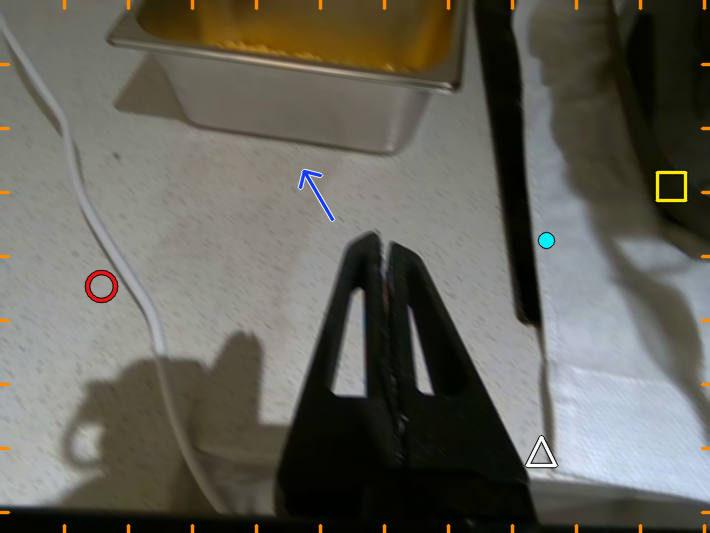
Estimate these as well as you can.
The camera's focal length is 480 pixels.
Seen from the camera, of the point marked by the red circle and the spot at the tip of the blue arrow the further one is the spot at the tip of the blue arrow.
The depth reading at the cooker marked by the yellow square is 36.1 centimetres.
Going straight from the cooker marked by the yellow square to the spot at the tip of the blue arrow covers 27.6 centimetres.
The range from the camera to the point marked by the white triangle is 28.8 centimetres.
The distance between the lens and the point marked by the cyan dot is 37.1 centimetres.
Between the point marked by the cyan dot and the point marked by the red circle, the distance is 32.3 centimetres.
